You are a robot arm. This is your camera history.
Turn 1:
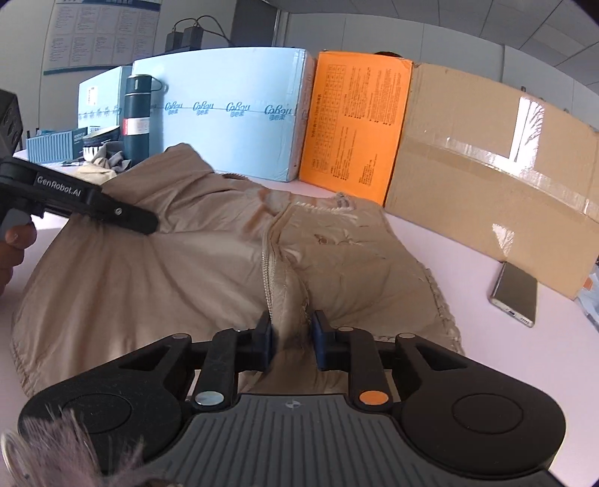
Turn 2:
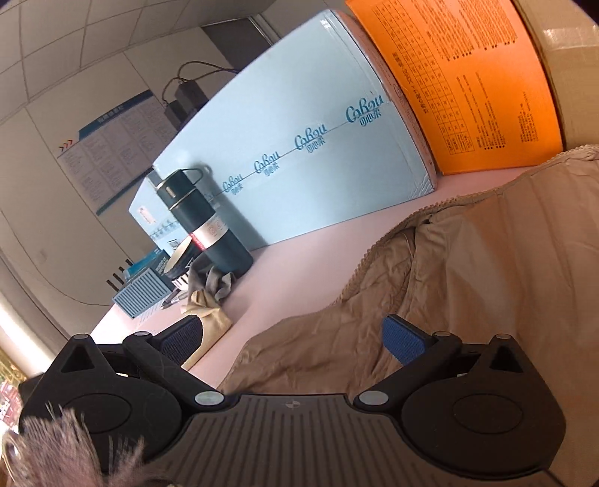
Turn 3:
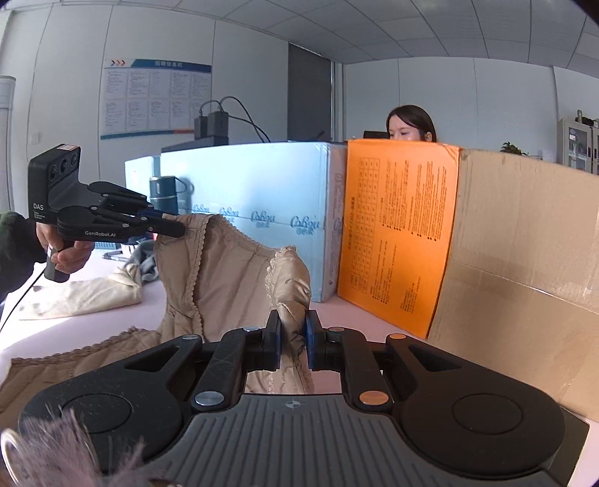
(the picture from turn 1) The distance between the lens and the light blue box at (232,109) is 51.6 centimeters.
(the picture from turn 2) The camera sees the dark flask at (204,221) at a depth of 47.1 centimeters.
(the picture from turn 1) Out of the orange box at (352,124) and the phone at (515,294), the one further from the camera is the orange box.
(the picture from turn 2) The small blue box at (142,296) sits 71.9 centimeters from the camera.
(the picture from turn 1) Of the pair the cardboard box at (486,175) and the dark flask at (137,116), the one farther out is the dark flask.
